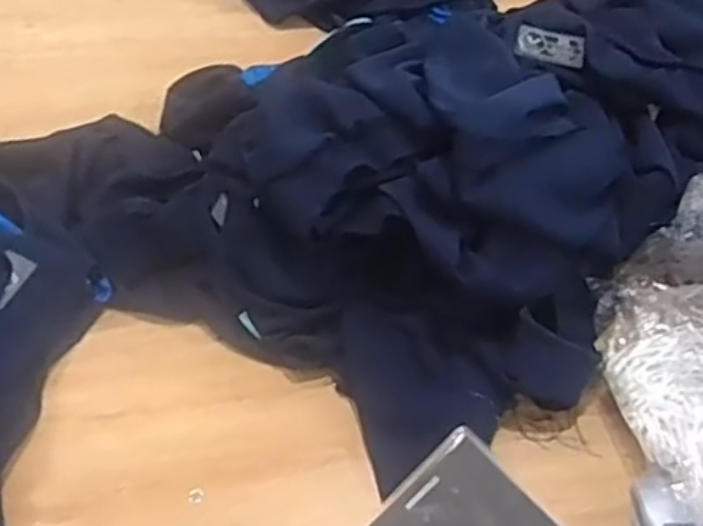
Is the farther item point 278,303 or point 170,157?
point 170,157

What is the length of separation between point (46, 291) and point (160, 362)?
0.377 ft

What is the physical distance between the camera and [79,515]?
0.621m

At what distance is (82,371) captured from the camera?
703mm

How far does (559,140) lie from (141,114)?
48.2cm

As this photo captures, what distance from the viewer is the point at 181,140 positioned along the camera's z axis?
2.757 feet

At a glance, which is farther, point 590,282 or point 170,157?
point 170,157

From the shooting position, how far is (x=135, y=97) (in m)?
0.924

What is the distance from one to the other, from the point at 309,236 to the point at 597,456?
29.0 cm

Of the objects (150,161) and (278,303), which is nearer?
(278,303)

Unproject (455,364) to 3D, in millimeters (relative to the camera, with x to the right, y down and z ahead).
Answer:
(87, 85, 663)

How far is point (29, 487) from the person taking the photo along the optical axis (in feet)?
2.082

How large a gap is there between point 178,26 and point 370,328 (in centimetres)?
51.1

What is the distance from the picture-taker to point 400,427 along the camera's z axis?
64.7 centimetres

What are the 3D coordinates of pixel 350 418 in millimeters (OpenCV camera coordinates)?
(1, 128, 661)

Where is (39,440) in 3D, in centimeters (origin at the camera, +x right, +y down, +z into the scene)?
(-23.8, 14.0, 66.2)

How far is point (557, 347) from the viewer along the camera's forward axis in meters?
0.628

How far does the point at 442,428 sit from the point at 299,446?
11.5 centimetres

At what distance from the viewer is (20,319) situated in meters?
0.702

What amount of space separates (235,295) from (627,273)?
34.4 centimetres

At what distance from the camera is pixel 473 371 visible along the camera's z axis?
65.7 cm
